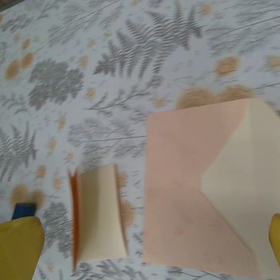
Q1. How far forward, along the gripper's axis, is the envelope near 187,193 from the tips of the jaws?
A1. 4.6 inches

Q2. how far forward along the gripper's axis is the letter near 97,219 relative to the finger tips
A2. 5.4 inches

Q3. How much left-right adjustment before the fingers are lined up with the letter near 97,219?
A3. left by 2.7 inches

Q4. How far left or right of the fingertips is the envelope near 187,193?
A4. right by 1.3 inches

